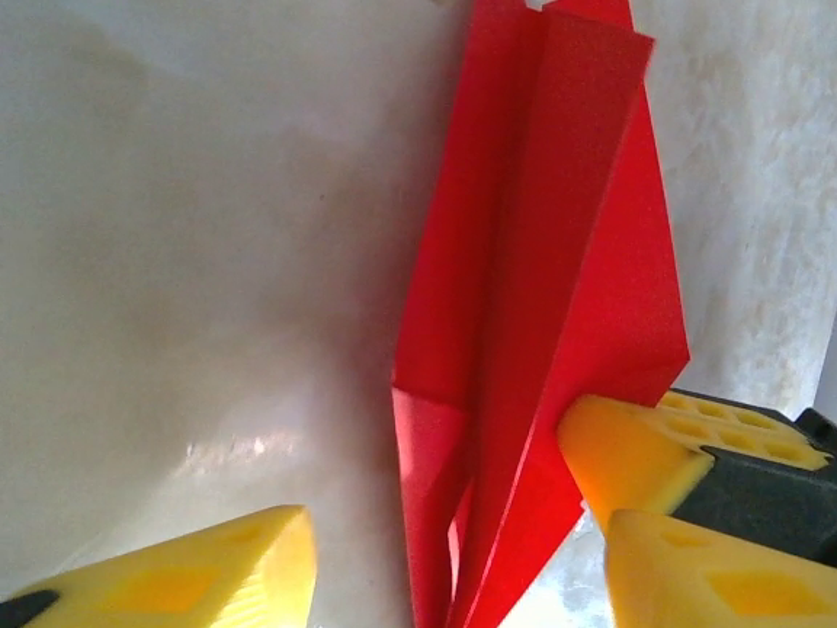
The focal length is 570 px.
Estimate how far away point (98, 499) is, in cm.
9.2
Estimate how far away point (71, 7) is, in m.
0.076
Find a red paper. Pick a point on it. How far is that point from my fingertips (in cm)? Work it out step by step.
Where the fingertips would meet: pixel (460, 536), depth: about 9.4 cm
Red paper: pixel (544, 301), depth: about 12.2 cm
Forward = object depth - fingertip depth = 12.2 - 9.4 = 2.8 cm
Right of the fingertips: about 1.8 cm
Down from the fingertips: about -4.0 cm
Distance = sqrt(forward^2 + right^2 + down^2) = sqrt(2.8^2 + 1.8^2 + (-4.0)^2) = 5.2 cm
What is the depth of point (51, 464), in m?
0.086
